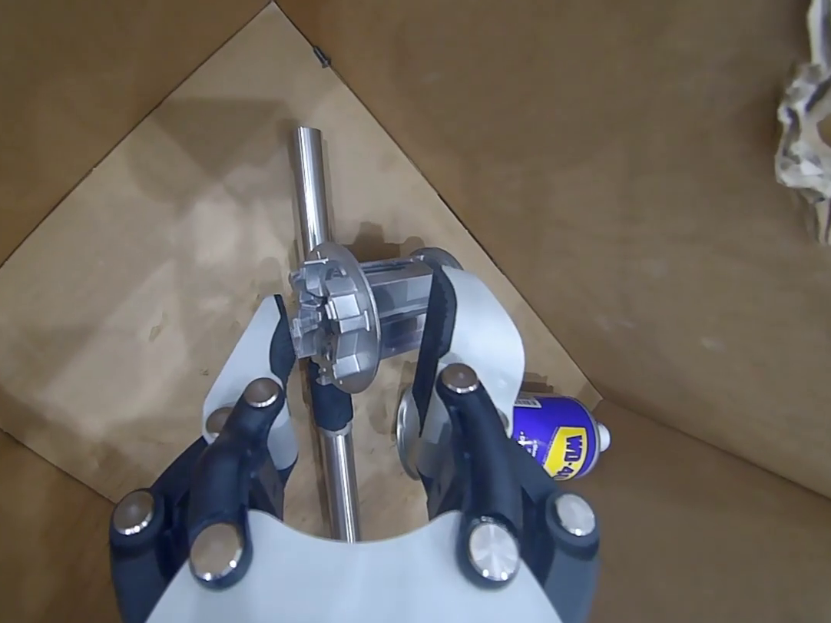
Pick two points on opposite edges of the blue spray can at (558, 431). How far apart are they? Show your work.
Real size ≈ 4.7 cm
Opposite edges: (525, 397), (593, 467)
Apparent size = √((593 − 525)² + (467 − 397)²) = 98 px
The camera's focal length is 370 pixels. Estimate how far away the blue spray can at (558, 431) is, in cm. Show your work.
Distance from the camera = focal length × real size / apparent size = 370 × 4.7 / 98 = 17.7 cm
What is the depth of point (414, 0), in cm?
10.2
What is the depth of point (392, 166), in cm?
18.2
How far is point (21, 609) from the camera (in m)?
0.113
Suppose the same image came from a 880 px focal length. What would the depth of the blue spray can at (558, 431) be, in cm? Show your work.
Distance from the camera = focal length × real size / apparent size = 880 × 4.7 / 98 = 42.2 cm
